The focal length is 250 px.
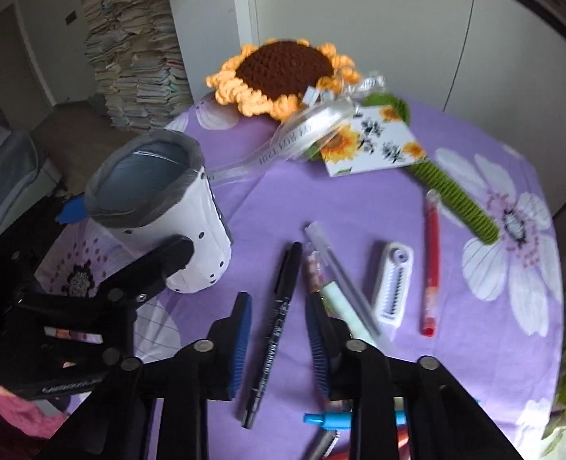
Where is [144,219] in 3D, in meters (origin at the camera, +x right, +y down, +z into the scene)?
(-0.060, -0.005, 0.096)

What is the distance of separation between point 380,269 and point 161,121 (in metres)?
1.240

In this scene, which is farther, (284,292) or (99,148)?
(99,148)

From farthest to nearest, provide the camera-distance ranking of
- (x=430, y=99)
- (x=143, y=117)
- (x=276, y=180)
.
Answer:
1. (x=143, y=117)
2. (x=430, y=99)
3. (x=276, y=180)

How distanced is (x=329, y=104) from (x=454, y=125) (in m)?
0.253

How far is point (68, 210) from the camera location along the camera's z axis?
12.0 cm

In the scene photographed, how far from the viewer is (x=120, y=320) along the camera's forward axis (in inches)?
3.05

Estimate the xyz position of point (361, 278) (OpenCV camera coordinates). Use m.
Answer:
(0.060, 0.036, 0.178)

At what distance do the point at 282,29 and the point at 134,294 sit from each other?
2.237 ft

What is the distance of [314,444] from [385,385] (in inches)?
4.47

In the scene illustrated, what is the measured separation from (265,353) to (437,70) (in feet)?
2.099

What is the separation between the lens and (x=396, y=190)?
225mm

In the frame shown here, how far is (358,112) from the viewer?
243mm

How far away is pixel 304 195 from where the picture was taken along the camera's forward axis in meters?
0.223

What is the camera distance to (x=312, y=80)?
0.859 feet

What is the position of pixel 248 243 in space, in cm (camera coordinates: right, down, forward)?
(-2.7, 1.1, 19.7)

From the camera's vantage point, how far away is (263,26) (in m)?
0.497

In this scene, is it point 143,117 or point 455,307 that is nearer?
point 455,307

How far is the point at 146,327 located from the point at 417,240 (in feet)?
0.768

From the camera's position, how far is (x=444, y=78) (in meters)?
0.409

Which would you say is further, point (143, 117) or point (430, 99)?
point (143, 117)

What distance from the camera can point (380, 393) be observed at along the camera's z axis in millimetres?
50

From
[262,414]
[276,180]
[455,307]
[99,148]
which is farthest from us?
[99,148]
